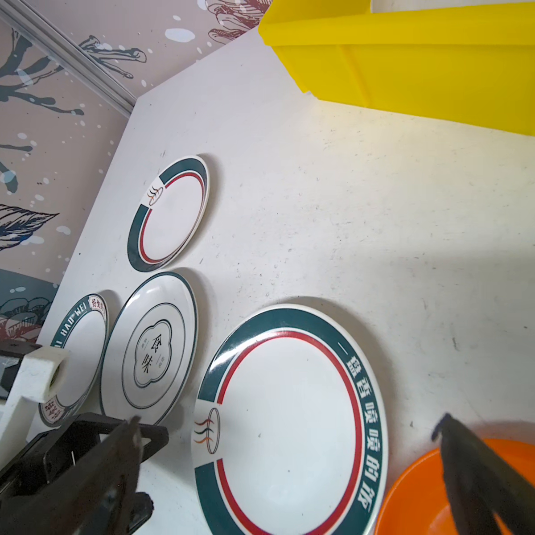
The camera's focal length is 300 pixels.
### To push the cream plate seen at (172, 205) off the farther of the photo's left and right edges, which side of it do I poke, left or right?
left

### Which half of the photo would a careless crop have to discard to lose the cream plate seen at (172, 205), right or left?
left

